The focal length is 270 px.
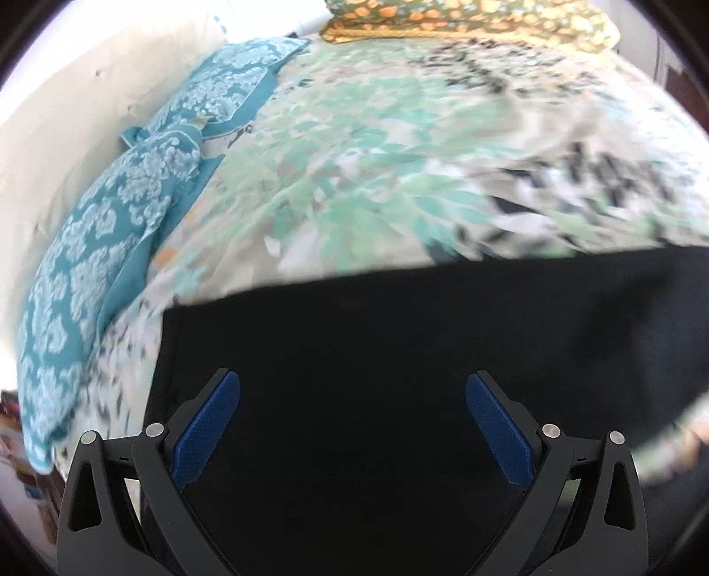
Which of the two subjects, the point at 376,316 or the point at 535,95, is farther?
the point at 535,95

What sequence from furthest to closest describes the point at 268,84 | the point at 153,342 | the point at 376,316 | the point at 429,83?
the point at 268,84 > the point at 429,83 > the point at 153,342 > the point at 376,316

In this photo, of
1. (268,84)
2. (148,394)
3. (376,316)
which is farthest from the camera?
(268,84)

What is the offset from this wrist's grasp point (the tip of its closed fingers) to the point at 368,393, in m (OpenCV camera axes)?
(0.012, 0.031, 0.041)

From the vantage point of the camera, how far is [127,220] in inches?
13.59

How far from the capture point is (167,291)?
304 millimetres

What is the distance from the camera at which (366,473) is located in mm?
145

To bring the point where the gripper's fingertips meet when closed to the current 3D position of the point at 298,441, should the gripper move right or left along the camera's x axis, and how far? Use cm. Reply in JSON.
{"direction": "left", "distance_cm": 3.7}

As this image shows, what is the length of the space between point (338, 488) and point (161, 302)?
0.309m

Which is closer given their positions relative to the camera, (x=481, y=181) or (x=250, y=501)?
(x=250, y=501)

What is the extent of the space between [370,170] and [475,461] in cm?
29.4

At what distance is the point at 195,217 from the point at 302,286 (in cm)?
25.1

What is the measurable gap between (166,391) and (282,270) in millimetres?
173

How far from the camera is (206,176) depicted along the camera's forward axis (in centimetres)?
40.8

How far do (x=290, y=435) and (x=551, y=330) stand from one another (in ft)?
0.651

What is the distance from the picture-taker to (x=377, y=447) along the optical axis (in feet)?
0.499

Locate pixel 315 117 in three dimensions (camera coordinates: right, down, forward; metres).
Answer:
(-0.059, -0.296, 0.388)

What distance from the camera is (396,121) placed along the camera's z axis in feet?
1.064

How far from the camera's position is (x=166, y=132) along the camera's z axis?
1.305ft

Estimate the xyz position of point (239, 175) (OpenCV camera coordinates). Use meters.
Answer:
(-0.173, -0.182, 0.369)

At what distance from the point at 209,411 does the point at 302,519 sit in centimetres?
12.7

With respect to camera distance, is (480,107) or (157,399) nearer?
(157,399)

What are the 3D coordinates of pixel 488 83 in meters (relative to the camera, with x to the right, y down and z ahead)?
(0.244, -0.372, 0.331)

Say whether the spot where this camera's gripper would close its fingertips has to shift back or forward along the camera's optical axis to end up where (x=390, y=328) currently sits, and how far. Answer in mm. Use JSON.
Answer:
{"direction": "forward", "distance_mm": 65}

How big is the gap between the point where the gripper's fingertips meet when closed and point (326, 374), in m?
0.065

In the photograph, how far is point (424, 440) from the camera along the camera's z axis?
0.474ft

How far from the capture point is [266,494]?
0.149 meters
